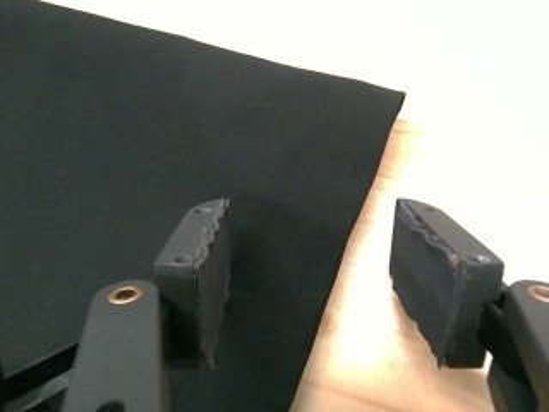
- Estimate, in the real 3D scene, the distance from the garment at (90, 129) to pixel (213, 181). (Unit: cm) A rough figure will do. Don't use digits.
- seven centimetres
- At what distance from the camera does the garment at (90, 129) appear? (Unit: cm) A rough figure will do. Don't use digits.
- seventeen centimetres
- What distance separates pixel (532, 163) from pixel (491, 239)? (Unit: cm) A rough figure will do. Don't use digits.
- three centimetres
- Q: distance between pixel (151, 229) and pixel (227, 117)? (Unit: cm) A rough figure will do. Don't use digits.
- six centimetres
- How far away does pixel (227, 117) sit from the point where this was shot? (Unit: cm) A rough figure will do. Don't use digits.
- sixteen centimetres
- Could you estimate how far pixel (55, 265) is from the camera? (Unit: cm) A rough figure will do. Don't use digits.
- fourteen centimetres
